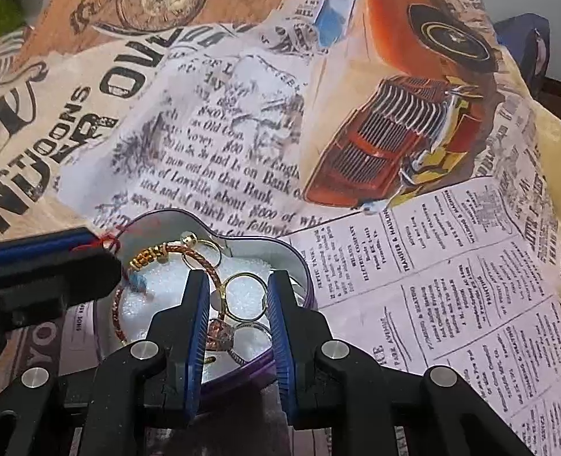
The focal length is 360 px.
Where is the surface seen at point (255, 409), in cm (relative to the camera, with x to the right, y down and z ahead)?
(-0.9, 8.0, 14.4)

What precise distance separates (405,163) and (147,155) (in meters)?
0.17

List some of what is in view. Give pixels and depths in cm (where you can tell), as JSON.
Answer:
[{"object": "newspaper-print bedspread", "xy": [220, 137], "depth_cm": 22.2}, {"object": "twisted gold bangle", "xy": [185, 255]}]

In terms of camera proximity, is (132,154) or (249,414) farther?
(132,154)

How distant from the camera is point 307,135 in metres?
0.22

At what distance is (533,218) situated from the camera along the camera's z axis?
0.686 ft

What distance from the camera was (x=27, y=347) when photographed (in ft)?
0.49

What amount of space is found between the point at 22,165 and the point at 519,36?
136.4 cm

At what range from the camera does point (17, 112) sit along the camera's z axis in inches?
9.79

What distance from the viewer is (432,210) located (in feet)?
0.65

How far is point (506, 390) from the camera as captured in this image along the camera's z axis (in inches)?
5.35

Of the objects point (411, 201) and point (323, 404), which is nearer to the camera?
point (323, 404)

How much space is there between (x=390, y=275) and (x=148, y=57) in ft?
0.81

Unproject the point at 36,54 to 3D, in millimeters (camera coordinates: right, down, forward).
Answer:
(-355, -253, 388)

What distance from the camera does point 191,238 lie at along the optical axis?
0.17m

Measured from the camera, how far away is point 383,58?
393 mm

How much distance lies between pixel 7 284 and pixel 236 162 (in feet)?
0.52

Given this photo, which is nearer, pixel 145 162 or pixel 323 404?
pixel 323 404
